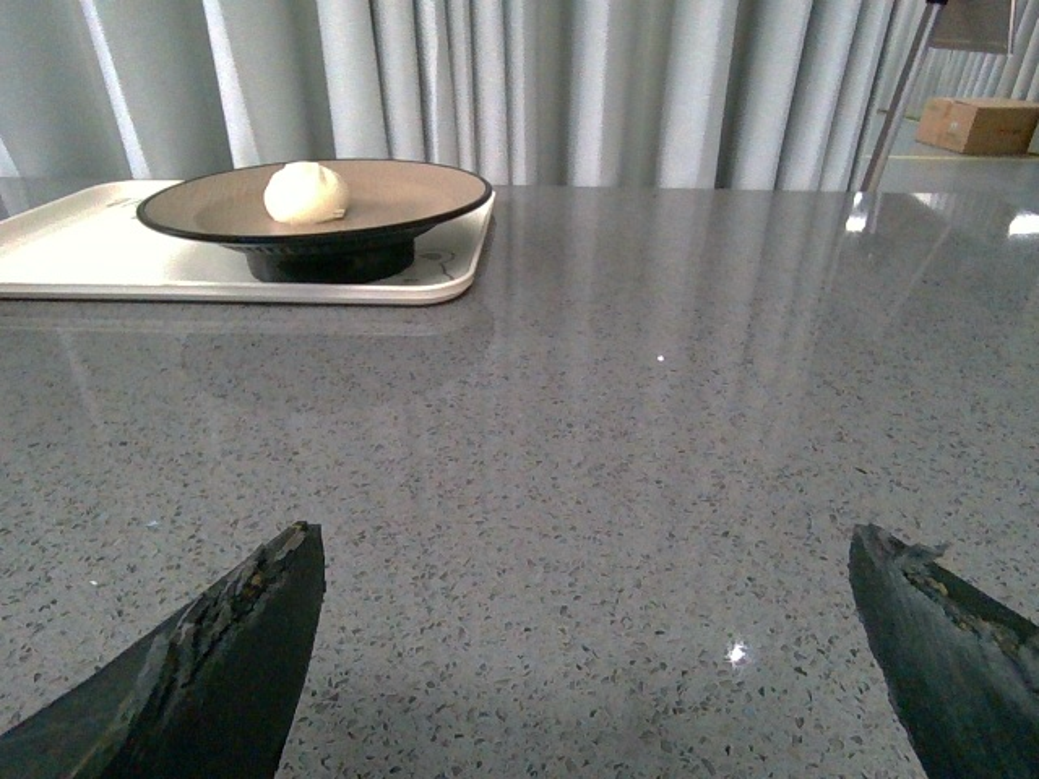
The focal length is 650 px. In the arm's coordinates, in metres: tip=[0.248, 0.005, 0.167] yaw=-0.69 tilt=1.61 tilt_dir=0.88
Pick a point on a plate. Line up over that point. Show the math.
Plate: pixel (401, 198)
Spot straight below the gripper: below the image
Error right in the image ≈ -0.099 m
Error up in the image ≈ 0.426 m
Image right, in the arm's axes = (cos(yaw), sin(yaw)) = (cos(-0.69), sin(-0.69)) = (0.771, -0.637)
Image up, in the arm's axes = (-sin(yaw), cos(yaw)) = (0.637, 0.771)
Move = error right × image right + error up × image up = -0.099 × (0.771, -0.637) + 0.426 × (0.637, 0.771) = (0.195, 0.392) m
New position = tip + move = (0.248, 0.005) + (0.195, 0.392) = (0.443, 0.397) m
Distance to move = √(0.195² + 0.392²) = 0.438 m
Already lined up (within 0.02 m)? 0.438 ≥ 0.02, so no
